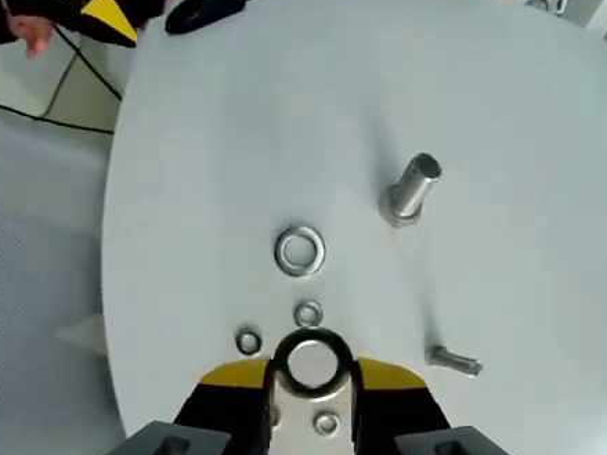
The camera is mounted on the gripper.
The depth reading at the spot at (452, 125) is 23.0 cm.
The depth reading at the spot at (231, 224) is 21.4 cm.
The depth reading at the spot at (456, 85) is 24.5 cm.
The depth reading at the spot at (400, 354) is 17.9 cm.
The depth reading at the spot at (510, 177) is 21.3 cm.
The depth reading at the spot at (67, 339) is 19.2 cm.
